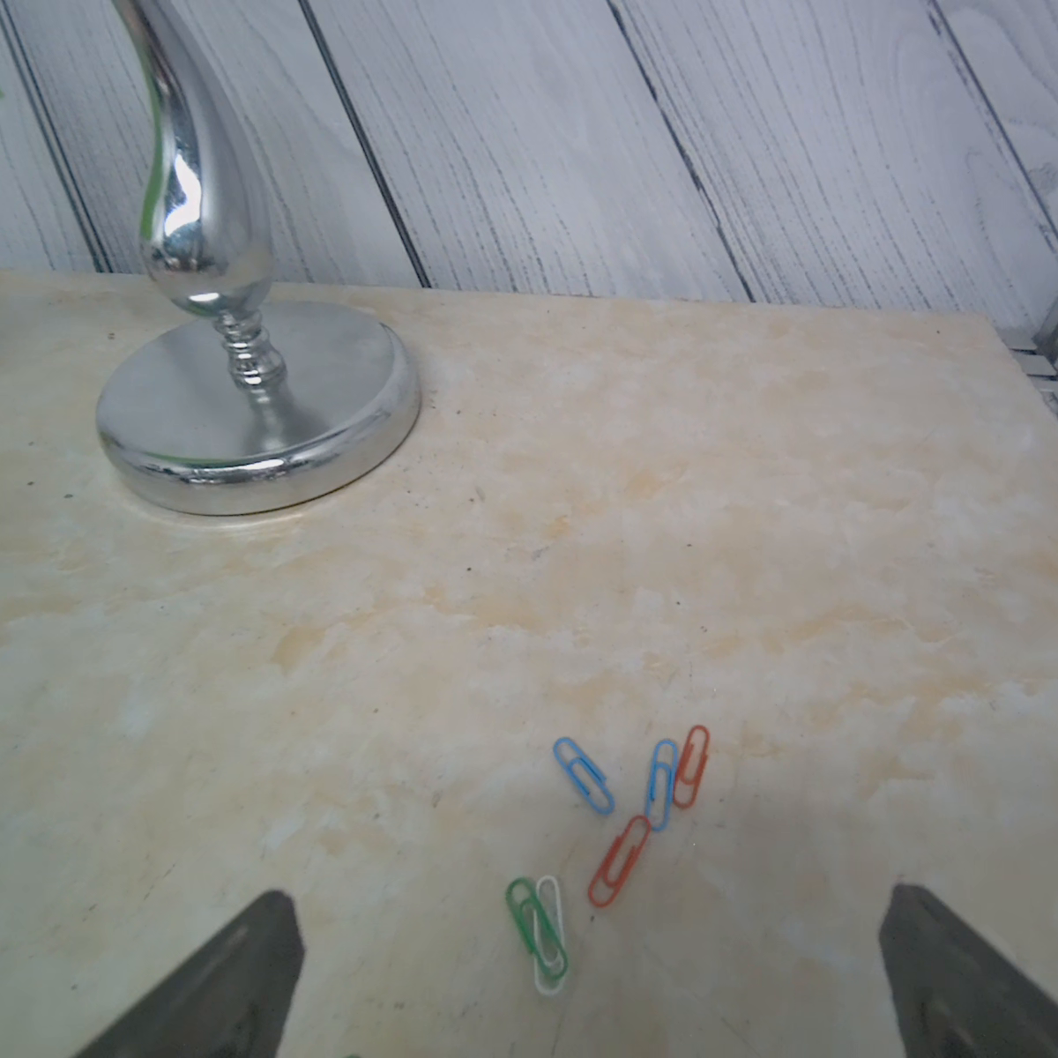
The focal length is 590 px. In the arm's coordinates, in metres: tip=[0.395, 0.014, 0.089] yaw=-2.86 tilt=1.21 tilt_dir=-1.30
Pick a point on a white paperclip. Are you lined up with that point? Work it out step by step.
White paperclip: pixel (550, 989)
Where the gripper would land if it went straight down: (592, 997)
Error right in the picture ~ -0.011 m
Error up in the picture ~ 0.002 m
Picture right, in the arm's axes = (cos(yaw), sin(yaw)) = (cos(-2.86), sin(-2.86)) = (-0.961, -0.278)
Picture up, in the arm's axes = (-sin(yaw), cos(yaw)) = (0.278, -0.961)
Move = error right * picture right + error up * picture up = -0.011 * (-0.961, -0.278) + 0.002 * (0.278, -0.961) = (0.011, 0.001) m
New position = tip + move = (0.395, 0.014) + (0.011, 0.001) = (0.406, 0.015) m
Length of the move = sqrt(0.011**2 + 0.001**2) = 0.011 m
Lined up (within 0.02 m)? 0.011 < 0.02, so yes
